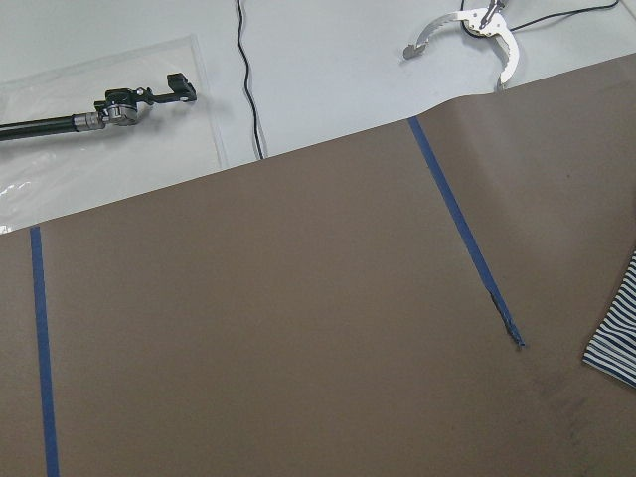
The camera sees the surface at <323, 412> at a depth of 38.7 cm.
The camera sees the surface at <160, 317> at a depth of 42.5 cm.
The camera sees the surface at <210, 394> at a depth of 39.7 cm.
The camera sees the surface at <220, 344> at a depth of 41.3 cm.
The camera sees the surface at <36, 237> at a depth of 46.0 cm.
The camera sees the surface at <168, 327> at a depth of 42.1 cm.
